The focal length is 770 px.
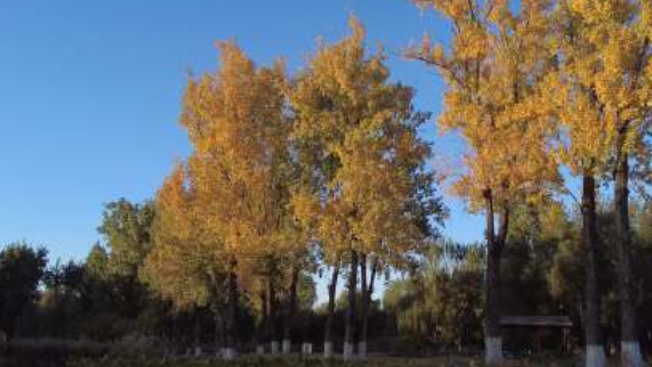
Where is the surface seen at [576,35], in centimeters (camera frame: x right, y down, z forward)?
(728, -431, 2170)

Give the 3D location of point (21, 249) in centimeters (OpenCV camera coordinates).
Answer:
(-2626, 572, 6978)

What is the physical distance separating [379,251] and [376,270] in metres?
4.30

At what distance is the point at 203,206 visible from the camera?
31.7 metres

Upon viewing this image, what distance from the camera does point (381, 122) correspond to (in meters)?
26.8

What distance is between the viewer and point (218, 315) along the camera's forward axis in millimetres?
41083

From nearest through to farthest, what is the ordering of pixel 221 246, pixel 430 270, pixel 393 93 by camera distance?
pixel 393 93 < pixel 221 246 < pixel 430 270

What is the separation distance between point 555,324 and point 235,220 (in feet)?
69.6

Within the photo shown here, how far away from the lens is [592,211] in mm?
21147

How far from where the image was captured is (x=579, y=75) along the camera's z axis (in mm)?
19781

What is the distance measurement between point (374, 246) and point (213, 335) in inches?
1509

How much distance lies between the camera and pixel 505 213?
24.7 meters

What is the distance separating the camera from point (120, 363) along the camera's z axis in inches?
1391

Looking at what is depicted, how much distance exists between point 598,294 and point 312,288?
3702 cm

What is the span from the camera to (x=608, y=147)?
62.2 ft

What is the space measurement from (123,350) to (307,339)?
59.8 ft

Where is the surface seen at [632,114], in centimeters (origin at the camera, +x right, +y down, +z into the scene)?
(773, -175, 1873)

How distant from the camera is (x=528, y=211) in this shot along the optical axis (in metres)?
24.6

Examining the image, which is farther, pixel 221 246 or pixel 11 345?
pixel 11 345

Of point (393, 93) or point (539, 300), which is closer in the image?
point (393, 93)

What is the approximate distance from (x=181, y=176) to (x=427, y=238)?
11.8 m

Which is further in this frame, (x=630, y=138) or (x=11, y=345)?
(x=11, y=345)

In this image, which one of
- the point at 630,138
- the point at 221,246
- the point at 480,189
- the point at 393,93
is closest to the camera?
the point at 630,138
